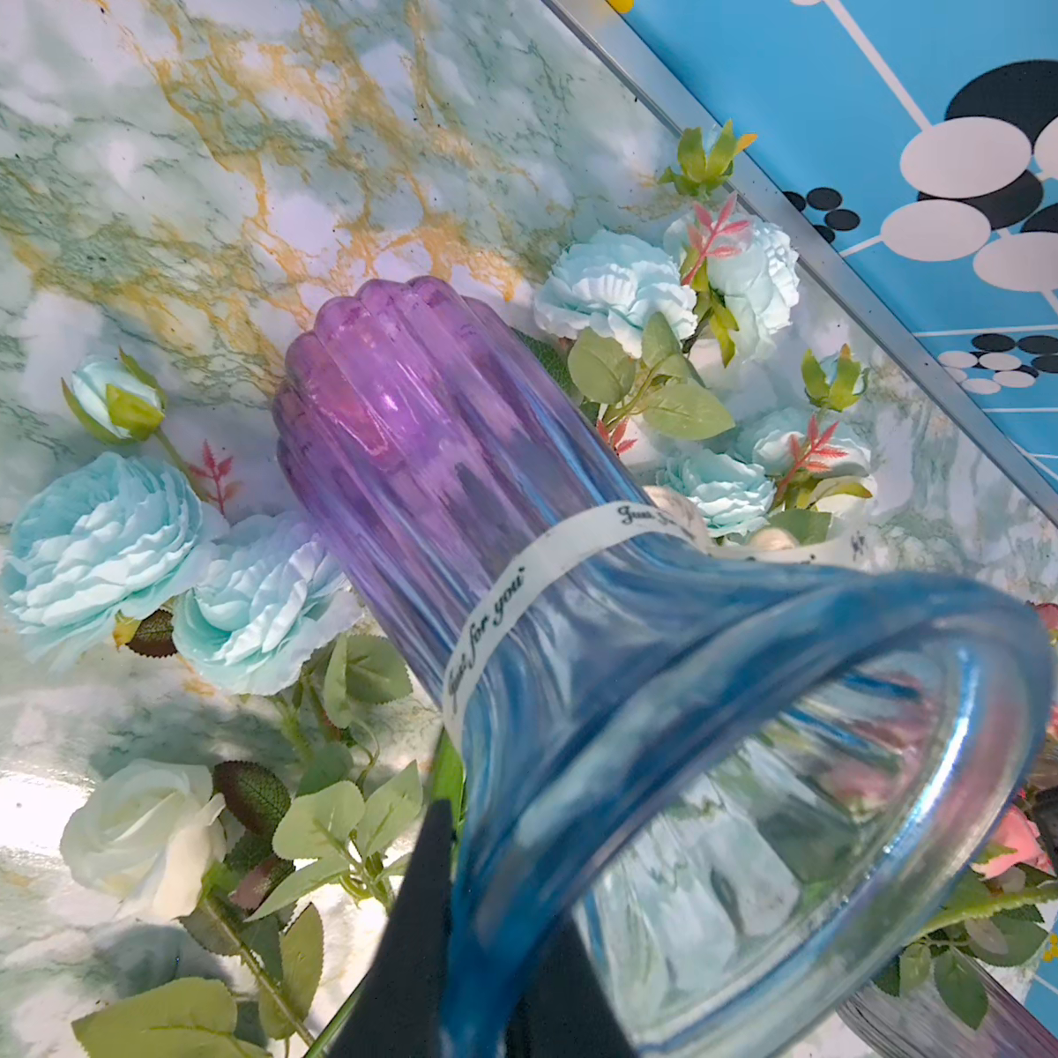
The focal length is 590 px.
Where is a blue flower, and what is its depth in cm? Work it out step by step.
Position in the image: (114, 538)
Opposite edges: (59, 478), (144, 617)
Size in the image = sqrt((144 - 59)**2 + (617 - 478)**2) = 163 px
Real size ~ 5.7 cm
Distance from the camera = focal length * real size / size in the image = 590 * 5.7 / 163 = 20.6 cm
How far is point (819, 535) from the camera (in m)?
0.307
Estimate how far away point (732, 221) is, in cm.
29.5
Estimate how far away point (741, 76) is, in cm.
33.0
